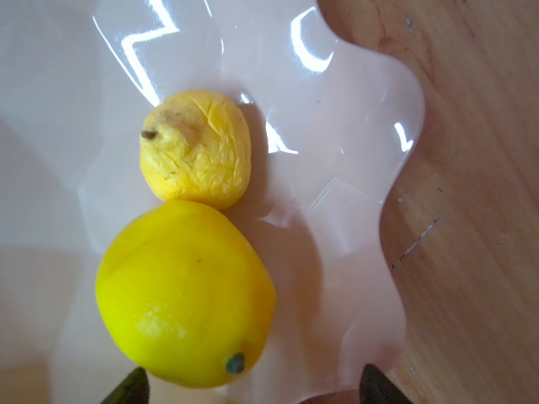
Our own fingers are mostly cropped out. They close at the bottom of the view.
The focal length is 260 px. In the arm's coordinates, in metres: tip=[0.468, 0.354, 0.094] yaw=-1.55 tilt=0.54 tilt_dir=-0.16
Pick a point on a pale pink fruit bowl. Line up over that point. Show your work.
Pale pink fruit bowl: pixel (9, 122)
Spot straight below the gripper: (245, 325)
Offset right in the image: about -0.126 m
Offset up in the image: about 0.106 m
Image right, in the arm's axes = (cos(yaw), sin(yaw)) = (cos(-1.55), sin(-1.55)) = (0.021, -1.000)
Image up, in the arm's axes = (-sin(yaw), cos(yaw)) = (1.000, 0.021)
Move = offset right * image right + offset up * image up = -0.126 * (0.021, -1.000) + 0.106 * (1.000, 0.021) = (0.103, 0.128) m
New position = tip + move = (0.468, 0.354) + (0.103, 0.128) = (0.571, 0.482) m
Length of the move = sqrt(0.103^2 + 0.128^2) = 0.164 m
Lined up before the move (within 0.02 m)? 0.164 >= 0.02, so no
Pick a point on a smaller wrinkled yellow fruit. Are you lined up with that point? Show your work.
Smaller wrinkled yellow fruit: pixel (196, 149)
Spot straight below the gripper: (245, 325)
Offset right in the image: about -0.024 m
Offset up in the image: about 0.082 m
Image right, in the arm's axes = (cos(yaw), sin(yaw)) = (cos(-1.55), sin(-1.55)) = (0.021, -1.000)
Image up, in the arm's axes = (-sin(yaw), cos(yaw)) = (1.000, 0.021)
Move = offset right * image right + offset up * image up = -0.024 * (0.021, -1.000) + 0.082 * (1.000, 0.021) = (0.081, 0.026) m
New position = tip + move = (0.468, 0.354) + (0.081, 0.026) = (0.549, 0.380) m
Length of the move = sqrt(0.081^2 + 0.026^2) = 0.085 m
Lined up (within 0.02 m)? 0.085 >= 0.02, so no
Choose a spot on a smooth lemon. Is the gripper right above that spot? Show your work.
Smooth lemon: pixel (184, 293)
Spot straight below the gripper: (245, 325)
Offset right in the image: about -0.024 m
Offset up in the image: about 0.031 m
Image right, in the arm's axes = (cos(yaw), sin(yaw)) = (cos(-1.55), sin(-1.55)) = (0.021, -1.000)
Image up, in the arm's axes = (-sin(yaw), cos(yaw)) = (1.000, 0.021)
Move = offset right * image right + offset up * image up = -0.024 * (0.021, -1.000) + 0.031 * (1.000, 0.021) = (0.030, 0.025) m
New position = tip + move = (0.468, 0.354) + (0.030, 0.025) = (0.498, 0.379) m
Length of the move = sqrt(0.030^2 + 0.025^2) = 0.039 m
Lined up (within 0.02 m)? 0.039 >= 0.02, so no
